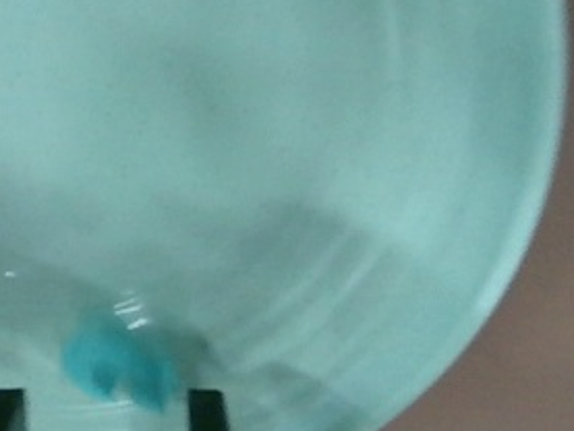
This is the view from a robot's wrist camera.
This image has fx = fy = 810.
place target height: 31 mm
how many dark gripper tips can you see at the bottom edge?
two

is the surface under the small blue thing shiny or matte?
shiny, with reflections

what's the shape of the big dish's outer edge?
curved, like a circle

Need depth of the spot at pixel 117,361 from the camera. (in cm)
~17.1 centimetres.

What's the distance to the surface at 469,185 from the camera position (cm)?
~13.8 centimetres.

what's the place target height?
the place target height is 31 mm.

